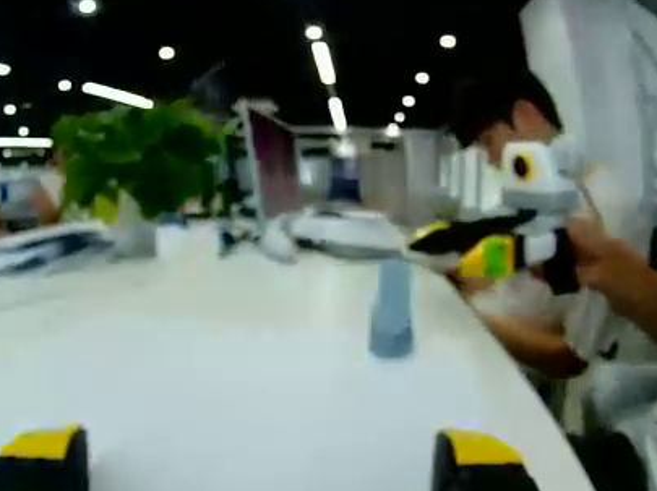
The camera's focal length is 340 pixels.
Q1. Is the spot at pixel (505, 318) less than 120 cm away from where the picture was taken?
A1. yes

Q2. Say how far the spot at pixel (127, 292) is from the spot at pixel (562, 324).
A2. 69.6 cm

Q3. If I'm looking through this camera, how far away is the spot at pixel (70, 449)?
A3. 6.5 cm

Q4. Find the depth of the spot at pixel (562, 324).
A4. 52.7 cm

